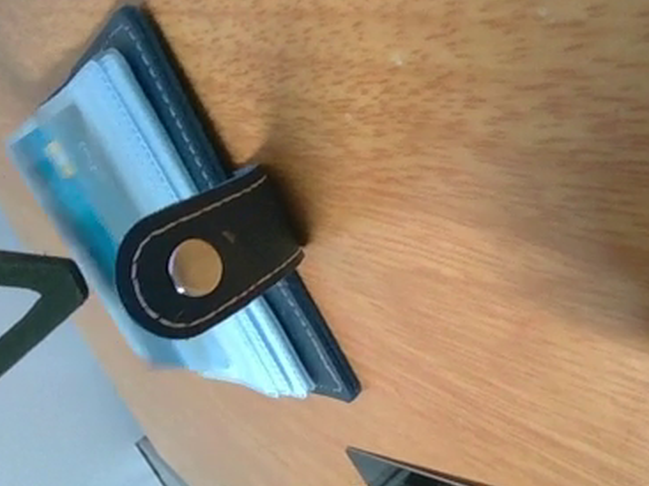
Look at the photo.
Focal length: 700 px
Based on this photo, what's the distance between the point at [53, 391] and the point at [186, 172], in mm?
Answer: Straight line: 571 mm.
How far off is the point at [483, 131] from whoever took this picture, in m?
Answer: 0.089 m.
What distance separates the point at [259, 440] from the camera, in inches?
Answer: It's about 11.6 in away.
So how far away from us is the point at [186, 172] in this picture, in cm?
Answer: Close to 16.2 cm.
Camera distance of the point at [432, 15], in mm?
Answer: 86 mm, roughly.
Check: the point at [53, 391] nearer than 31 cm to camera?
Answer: no
